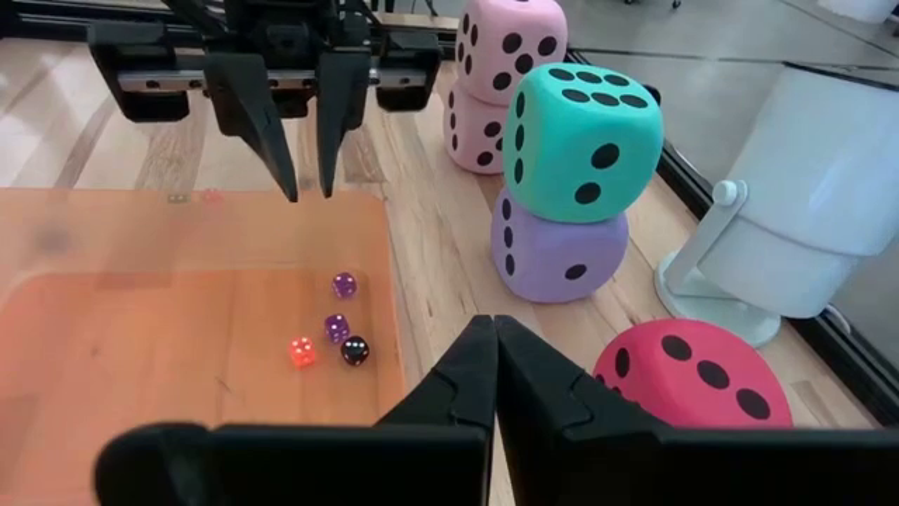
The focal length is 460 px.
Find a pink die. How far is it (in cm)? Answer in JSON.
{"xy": [512, 40], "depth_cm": 37.4}
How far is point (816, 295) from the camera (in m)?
0.307
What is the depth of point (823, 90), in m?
0.261
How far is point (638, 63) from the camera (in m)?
3.273
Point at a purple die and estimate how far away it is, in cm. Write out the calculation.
Pixel: (556, 253)
Opposite edges: (490, 239), (618, 265)
Apparent size = √((618 − 490)² + (265 − 239)²) = 131 px
True size ≈ 10.1 cm
Depth = focal length × true size ÷ apparent size = 460 × 10.1 ÷ 131 = 35.5 cm
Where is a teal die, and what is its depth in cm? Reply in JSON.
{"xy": [582, 127], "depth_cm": 25.9}
